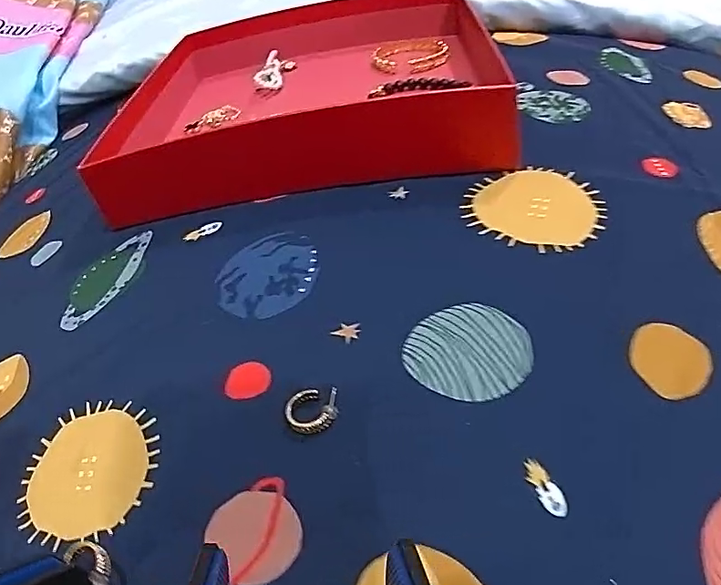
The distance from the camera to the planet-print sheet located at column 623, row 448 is 17.1 centimetres.
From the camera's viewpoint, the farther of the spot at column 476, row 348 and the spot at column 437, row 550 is the spot at column 476, row 348.
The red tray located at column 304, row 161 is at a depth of 29.2 centimetres.
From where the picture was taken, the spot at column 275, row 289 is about 25.3 centimetres away.
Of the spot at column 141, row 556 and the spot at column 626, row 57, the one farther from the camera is the spot at column 626, row 57.
